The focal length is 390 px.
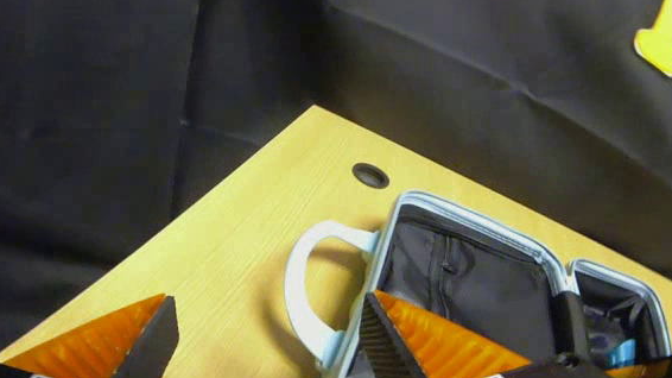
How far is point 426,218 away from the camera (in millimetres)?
360

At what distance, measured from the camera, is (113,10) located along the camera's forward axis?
0.404 m

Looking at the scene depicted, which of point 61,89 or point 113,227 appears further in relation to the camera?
point 113,227

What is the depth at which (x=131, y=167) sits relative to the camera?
57.3 cm

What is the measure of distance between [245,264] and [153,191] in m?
0.438

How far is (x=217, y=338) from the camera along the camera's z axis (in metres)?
0.221

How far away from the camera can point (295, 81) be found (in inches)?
22.79

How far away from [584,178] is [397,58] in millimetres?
391

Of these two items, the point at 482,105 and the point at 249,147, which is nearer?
the point at 482,105

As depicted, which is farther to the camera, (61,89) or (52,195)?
(52,195)

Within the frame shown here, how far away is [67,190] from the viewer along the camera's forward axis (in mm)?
533

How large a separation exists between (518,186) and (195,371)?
0.558 meters

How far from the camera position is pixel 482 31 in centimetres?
46.5

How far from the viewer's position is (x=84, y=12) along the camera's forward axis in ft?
1.253

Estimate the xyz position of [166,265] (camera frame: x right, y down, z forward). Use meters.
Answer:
(-0.119, 0.066, 0.247)

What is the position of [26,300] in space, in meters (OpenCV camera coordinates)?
(-0.576, 0.275, 0.517)

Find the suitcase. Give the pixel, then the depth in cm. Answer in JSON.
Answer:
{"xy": [436, 233], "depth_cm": 36.4}

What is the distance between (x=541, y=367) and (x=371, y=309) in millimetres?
75

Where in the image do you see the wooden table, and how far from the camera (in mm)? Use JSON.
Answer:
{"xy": [222, 269], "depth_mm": 267}
